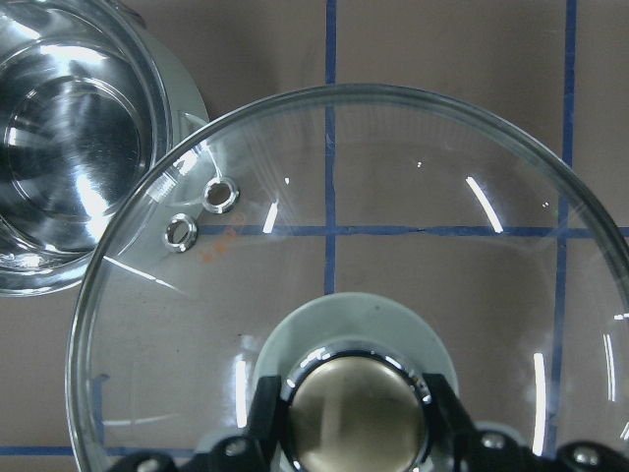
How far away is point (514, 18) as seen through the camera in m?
0.44

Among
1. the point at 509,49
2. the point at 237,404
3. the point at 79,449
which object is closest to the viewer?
the point at 79,449

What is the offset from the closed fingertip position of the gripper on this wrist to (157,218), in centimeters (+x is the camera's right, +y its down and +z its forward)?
(-8.4, -6.6, 4.9)

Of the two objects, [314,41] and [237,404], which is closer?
[237,404]

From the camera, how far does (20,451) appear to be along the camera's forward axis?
1.579 feet

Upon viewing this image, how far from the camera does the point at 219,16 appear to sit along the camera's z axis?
1.466ft

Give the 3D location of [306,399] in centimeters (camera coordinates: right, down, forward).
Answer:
(-0.3, 4.6, 12.8)

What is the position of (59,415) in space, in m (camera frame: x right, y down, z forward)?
(-0.270, 0.188, 0.478)

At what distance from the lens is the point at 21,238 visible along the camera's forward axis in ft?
1.34

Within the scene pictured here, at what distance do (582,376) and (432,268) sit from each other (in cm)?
18.1

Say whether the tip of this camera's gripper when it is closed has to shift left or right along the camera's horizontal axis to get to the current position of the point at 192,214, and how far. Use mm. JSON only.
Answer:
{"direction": "left", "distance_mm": 71}

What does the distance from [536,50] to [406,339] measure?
0.41 m

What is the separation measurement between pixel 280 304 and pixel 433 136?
21.9 cm

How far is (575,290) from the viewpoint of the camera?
1.471ft

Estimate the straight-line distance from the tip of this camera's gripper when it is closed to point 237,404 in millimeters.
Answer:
141

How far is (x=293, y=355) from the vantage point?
150 millimetres

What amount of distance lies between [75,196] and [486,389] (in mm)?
442

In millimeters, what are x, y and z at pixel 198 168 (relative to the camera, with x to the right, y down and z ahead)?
(-54, -31, 207)

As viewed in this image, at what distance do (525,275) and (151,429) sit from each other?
1.239 feet

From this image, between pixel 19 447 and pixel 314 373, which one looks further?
pixel 19 447

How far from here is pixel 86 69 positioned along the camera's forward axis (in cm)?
40.6

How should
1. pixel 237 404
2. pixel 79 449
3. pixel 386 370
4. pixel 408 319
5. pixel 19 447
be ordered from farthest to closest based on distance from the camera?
pixel 19 447 → pixel 237 404 → pixel 79 449 → pixel 408 319 → pixel 386 370

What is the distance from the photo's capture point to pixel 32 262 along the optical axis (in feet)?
1.25

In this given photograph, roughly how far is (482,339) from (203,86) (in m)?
0.38

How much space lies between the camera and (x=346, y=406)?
0.13 meters

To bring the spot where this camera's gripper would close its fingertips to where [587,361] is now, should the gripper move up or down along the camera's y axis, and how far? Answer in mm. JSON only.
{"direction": "down", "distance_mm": 66}

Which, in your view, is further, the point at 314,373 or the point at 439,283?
the point at 439,283
